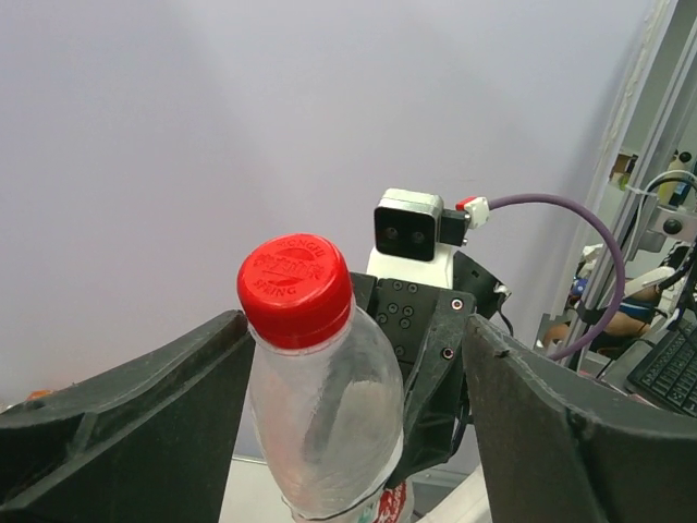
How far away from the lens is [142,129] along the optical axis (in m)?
0.703

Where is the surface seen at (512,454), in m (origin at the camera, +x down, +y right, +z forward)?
(0.040, 0.034, 0.095)

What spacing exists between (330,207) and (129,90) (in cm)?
33.2

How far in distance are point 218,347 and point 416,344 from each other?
0.182 m

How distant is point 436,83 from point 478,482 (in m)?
0.546

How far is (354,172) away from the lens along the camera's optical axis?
729mm

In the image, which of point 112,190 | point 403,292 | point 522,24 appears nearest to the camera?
point 403,292

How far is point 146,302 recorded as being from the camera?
0.811m

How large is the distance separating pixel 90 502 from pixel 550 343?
837 millimetres

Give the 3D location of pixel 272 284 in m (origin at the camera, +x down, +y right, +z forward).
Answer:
(0.006, -0.020, 0.129)

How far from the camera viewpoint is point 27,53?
0.669 meters

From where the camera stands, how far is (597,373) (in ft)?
2.452

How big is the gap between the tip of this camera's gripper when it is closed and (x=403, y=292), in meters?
0.158

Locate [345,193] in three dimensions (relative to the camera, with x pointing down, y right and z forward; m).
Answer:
(-0.106, -0.003, 0.740)

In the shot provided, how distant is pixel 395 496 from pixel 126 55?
68.0 centimetres

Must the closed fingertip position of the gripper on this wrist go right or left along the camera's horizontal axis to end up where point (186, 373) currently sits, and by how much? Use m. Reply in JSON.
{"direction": "left", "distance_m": 0.036}

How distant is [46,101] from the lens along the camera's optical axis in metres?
0.693

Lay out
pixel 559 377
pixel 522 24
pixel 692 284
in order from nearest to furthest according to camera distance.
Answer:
pixel 559 377 < pixel 692 284 < pixel 522 24

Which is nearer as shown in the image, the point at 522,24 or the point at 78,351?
the point at 522,24

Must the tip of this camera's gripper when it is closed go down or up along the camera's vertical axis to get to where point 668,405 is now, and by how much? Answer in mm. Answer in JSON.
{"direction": "down", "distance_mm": 157}

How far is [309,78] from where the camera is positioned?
0.679 meters

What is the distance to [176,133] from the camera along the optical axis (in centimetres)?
70.6

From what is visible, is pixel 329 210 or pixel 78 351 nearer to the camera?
pixel 329 210

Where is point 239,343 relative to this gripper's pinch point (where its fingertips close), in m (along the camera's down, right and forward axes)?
(0.005, -0.033, -0.012)

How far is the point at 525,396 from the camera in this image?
0.281 feet

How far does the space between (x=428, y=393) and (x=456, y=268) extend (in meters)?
0.139

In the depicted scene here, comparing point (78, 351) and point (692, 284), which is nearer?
point (692, 284)
